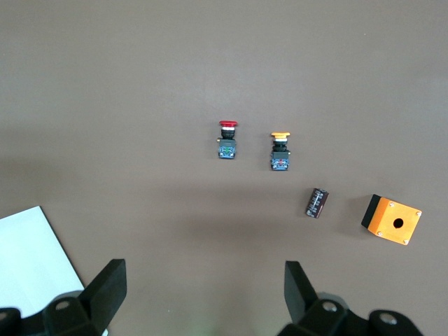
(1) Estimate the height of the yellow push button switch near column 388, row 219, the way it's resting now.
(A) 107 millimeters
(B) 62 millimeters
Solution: (B)
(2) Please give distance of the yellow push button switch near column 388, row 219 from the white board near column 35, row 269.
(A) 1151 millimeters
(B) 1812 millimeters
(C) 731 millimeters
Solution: (C)
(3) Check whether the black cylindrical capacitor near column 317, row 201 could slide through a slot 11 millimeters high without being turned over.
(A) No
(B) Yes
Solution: (A)
